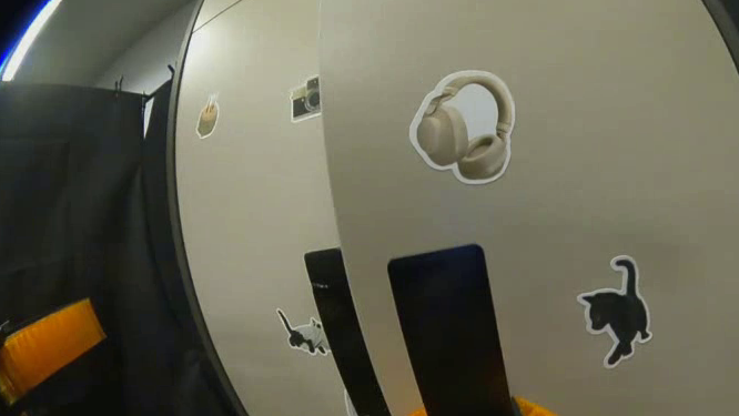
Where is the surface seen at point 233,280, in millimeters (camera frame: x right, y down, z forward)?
(-103, 55, 245)

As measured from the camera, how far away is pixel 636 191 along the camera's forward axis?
12.7 centimetres

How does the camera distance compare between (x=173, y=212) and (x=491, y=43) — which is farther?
(x=173, y=212)

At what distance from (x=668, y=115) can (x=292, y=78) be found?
0.234 metres

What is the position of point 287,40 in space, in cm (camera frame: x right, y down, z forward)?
(-7.3, -14.5, 24.5)

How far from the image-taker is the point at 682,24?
120mm

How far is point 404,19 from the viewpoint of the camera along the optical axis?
147 millimetres

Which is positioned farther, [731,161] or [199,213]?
[199,213]

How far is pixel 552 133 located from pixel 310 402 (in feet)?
0.792

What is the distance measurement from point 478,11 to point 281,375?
0.916 feet

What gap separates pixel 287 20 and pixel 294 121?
11.3 centimetres

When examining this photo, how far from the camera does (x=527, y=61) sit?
0.454 ft

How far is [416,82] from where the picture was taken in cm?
14.2

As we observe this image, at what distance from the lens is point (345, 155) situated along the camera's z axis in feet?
0.469

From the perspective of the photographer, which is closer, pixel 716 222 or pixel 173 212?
pixel 716 222

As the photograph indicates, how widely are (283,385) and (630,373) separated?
0.744ft

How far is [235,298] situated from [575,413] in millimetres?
235

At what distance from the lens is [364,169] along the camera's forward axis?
0.463 ft

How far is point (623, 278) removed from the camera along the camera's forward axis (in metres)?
0.128

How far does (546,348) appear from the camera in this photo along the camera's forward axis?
0.134m

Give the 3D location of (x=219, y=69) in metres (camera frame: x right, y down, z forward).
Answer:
(-0.144, -0.139, 0.278)
